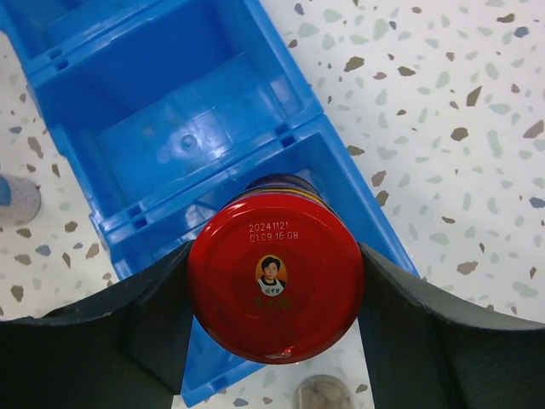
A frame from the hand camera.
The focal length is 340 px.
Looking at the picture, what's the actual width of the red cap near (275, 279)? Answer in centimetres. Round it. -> 6 cm
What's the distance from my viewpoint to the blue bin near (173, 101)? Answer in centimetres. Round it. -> 38 cm
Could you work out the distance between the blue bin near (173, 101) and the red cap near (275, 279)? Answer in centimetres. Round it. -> 33 cm
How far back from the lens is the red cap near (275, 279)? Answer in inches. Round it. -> 5 in
